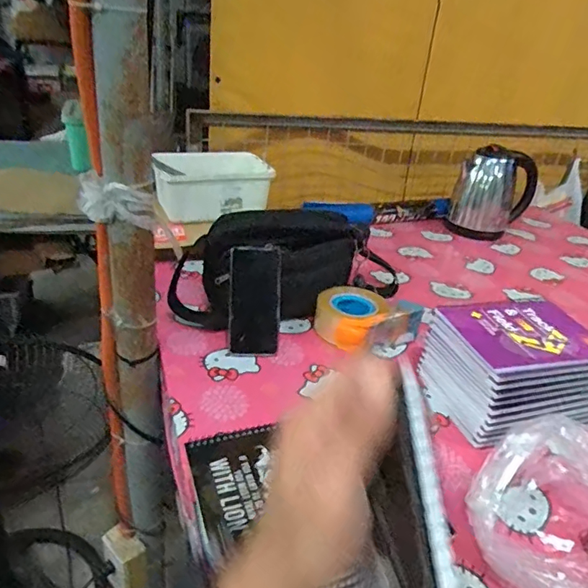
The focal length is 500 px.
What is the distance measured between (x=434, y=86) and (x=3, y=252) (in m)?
1.331

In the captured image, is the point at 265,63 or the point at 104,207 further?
the point at 265,63

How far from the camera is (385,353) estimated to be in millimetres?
818

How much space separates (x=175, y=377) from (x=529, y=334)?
19.53 inches

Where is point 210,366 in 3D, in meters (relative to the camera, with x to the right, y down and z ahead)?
(-0.122, 0.106, 0.734)

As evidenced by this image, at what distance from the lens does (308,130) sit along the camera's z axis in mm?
1291

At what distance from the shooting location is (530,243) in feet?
4.279

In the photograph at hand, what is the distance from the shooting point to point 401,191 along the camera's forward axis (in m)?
1.488

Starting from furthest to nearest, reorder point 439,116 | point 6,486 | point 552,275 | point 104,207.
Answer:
point 439,116 > point 552,275 > point 6,486 > point 104,207

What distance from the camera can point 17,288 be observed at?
1.713 metres

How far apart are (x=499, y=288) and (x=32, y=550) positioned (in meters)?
1.251

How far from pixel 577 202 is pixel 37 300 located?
6.153ft

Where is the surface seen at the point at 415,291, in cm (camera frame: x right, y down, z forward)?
(24.4, -0.5, 100.9)

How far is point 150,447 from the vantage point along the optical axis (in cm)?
81.7

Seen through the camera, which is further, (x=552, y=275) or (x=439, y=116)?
(x=439, y=116)

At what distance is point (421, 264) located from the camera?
112.2cm

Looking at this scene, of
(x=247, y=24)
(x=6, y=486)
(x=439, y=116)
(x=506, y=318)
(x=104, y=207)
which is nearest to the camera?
(x=104, y=207)

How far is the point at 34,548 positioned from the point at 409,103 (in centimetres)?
152.4

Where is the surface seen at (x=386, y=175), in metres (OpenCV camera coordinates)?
(0.266, -0.341, 1.443)

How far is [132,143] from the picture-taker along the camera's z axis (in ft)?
1.914

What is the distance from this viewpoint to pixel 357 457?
7.75 inches

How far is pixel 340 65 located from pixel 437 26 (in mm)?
274

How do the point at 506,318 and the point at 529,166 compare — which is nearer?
the point at 506,318
